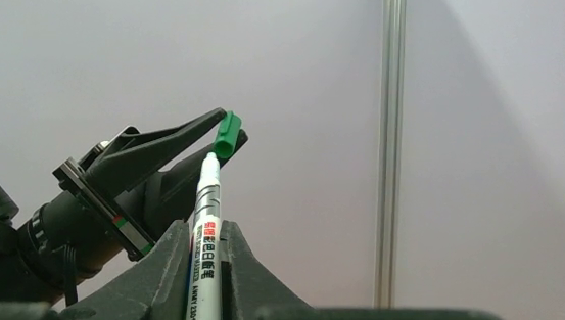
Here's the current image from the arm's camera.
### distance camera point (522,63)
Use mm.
Approximately 738mm.

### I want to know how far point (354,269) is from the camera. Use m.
Approximately 0.912m.

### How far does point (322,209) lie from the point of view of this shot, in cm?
Approximately 86.3cm.

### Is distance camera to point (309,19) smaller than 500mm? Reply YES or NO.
NO.

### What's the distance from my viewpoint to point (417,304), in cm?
Approximately 89.9cm.

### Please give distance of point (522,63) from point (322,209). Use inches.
Approximately 15.8in.

